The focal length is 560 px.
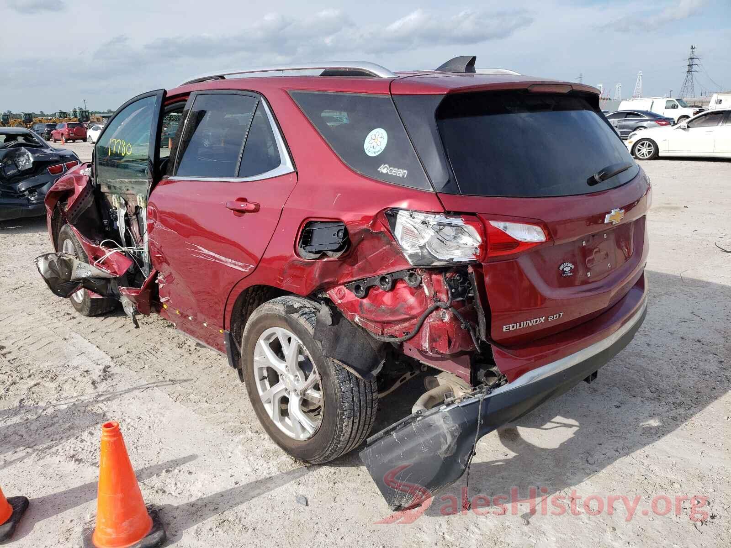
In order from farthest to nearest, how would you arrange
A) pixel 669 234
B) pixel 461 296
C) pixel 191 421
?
pixel 669 234, pixel 191 421, pixel 461 296

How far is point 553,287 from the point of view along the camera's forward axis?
245cm

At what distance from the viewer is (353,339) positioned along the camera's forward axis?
2.54 meters

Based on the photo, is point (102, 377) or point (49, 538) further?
point (102, 377)

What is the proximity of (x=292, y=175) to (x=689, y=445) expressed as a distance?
8.45ft

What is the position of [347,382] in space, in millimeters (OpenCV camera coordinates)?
(-83, 502, 2576)

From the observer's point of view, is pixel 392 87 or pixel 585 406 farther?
pixel 585 406

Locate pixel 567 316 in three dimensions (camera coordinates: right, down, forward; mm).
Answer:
(923, 193, 2559)

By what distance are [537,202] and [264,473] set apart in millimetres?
1926

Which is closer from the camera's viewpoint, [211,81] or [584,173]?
[584,173]

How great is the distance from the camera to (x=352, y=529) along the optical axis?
2.53 m

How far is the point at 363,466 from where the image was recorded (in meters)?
3.00

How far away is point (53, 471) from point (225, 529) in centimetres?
114

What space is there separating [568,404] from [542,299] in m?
1.39

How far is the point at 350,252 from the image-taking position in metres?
2.47

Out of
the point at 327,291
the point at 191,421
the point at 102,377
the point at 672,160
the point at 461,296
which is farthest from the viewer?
the point at 672,160

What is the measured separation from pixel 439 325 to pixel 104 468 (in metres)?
1.55

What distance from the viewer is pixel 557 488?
2.75 meters

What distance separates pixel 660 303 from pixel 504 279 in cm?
350

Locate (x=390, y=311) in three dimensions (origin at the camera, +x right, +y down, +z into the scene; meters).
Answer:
(0.11, 0.16, 2.38)

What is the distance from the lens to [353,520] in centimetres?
258

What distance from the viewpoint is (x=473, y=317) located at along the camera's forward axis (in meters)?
2.29

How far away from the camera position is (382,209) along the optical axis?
2.35 m
